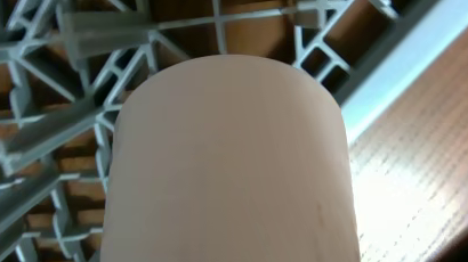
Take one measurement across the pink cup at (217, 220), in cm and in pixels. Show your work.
Actual size ≈ 5.7 cm
Edges: (104, 220), (355, 220)
Size in pixels = 355 − 104 = 251 px
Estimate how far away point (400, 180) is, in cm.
22.4
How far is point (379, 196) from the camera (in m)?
0.23
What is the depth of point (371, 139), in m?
0.21
